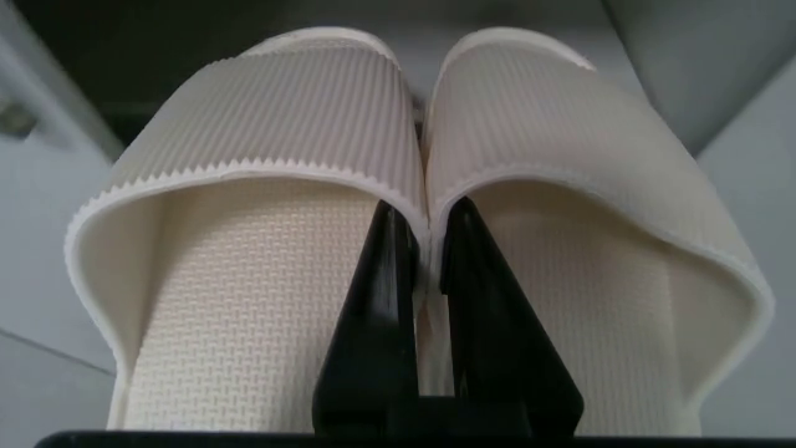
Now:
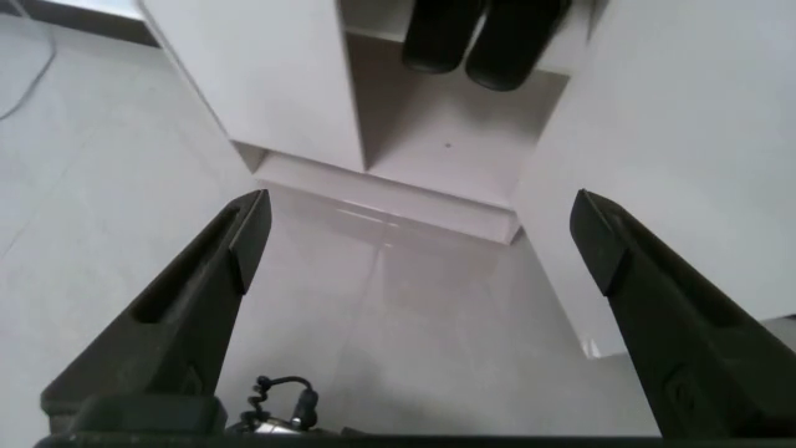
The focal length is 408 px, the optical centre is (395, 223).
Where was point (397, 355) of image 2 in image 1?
out of view
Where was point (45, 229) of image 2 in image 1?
out of view
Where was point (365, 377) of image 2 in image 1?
out of view
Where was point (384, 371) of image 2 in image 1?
out of view
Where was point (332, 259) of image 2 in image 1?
out of view
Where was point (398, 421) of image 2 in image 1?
out of view
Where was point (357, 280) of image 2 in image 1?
out of view
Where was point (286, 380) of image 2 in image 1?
out of view
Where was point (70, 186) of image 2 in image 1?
out of view
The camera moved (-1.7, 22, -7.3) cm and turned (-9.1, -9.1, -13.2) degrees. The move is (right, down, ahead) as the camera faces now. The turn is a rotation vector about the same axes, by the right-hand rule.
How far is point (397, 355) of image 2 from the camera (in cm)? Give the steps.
In image 1: out of view, so can't triangulate
Estimated depth ≈ 78.1 cm
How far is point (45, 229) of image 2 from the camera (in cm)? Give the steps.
In image 1: out of view, so can't triangulate
Estimated depth ≈ 90.3 cm
